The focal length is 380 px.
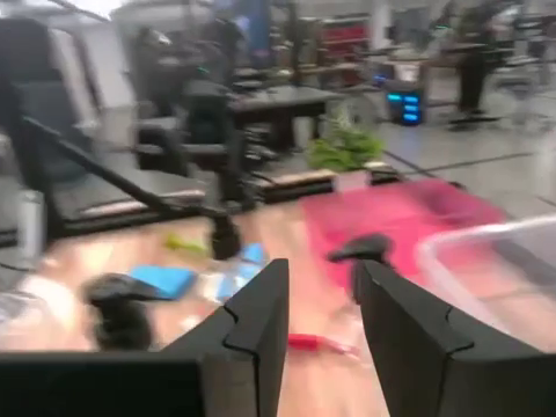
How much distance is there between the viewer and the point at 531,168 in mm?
2925

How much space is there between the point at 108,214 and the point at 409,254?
54.3 cm

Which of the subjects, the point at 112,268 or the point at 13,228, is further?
the point at 13,228

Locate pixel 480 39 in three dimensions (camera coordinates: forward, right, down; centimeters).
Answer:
(418.7, 228.9, -190.9)

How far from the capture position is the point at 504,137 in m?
3.640

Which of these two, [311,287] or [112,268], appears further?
[112,268]

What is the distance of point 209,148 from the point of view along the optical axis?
19.90 inches

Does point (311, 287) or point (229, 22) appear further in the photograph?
point (229, 22)

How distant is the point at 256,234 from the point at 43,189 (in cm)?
44.1

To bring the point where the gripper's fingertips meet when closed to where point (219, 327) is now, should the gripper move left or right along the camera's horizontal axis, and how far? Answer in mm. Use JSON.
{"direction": "left", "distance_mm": 23}

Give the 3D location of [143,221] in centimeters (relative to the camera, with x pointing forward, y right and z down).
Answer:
(70.1, -24.9, 2.5)

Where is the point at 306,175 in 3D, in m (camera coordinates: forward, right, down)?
(0.771, 0.058, -0.067)

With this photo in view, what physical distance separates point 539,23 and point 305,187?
498.6cm

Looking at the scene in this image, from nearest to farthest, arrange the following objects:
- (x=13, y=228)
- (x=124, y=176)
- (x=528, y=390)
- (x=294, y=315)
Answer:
1. (x=528, y=390)
2. (x=294, y=315)
3. (x=13, y=228)
4. (x=124, y=176)

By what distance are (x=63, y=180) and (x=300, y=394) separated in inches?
26.08

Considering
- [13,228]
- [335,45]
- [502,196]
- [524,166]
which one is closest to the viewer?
[13,228]

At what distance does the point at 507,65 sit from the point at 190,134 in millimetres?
5023

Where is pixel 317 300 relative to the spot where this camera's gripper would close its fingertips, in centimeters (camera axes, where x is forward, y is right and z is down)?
(33.7, 3.5, 9.0)

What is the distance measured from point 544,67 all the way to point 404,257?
204.33 inches

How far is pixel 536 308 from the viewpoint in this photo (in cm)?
33.4

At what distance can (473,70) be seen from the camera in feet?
13.845

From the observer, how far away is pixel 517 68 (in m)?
4.390

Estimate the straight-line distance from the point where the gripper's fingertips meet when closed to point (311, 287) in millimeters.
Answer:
368

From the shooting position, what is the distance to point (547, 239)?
306mm

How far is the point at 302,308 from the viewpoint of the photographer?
1.427ft

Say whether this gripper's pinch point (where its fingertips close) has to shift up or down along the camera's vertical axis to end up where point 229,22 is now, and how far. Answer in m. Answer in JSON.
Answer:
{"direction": "up", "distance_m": 0.380}

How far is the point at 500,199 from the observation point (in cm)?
249.3
